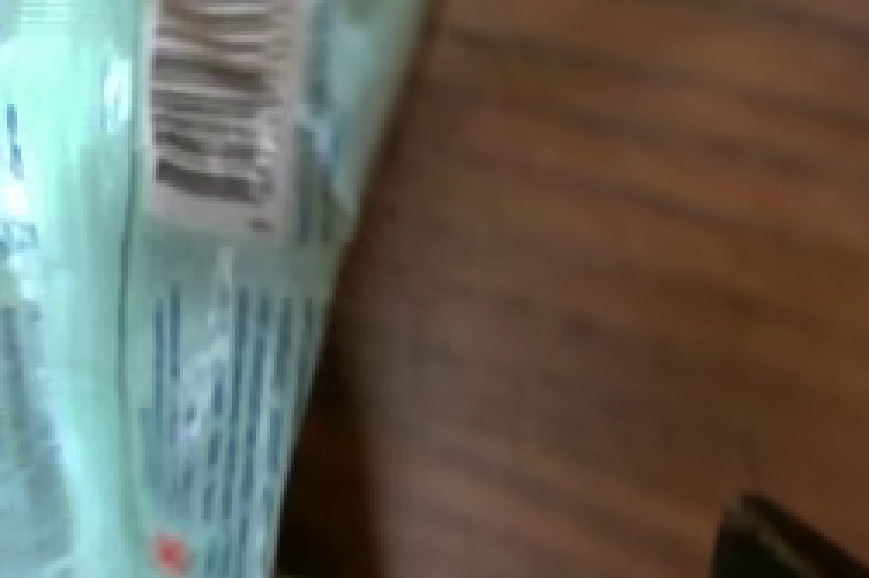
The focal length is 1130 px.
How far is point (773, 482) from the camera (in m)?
0.142
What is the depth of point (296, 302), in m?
0.134
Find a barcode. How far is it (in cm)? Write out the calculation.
Location: (226, 36)
Endpoints: (143, 83), (298, 98)
Size in pixels = √((298 - 143)² + (98 - 83)²) = 156 px
Physical size ≈ 1.7 cm
Depth = focal length · physical size / size in pixels = 1130 · 1.7 / 156 = 12.3 cm
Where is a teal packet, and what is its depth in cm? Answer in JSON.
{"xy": [81, 5], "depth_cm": 12.3}
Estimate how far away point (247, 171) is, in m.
0.128
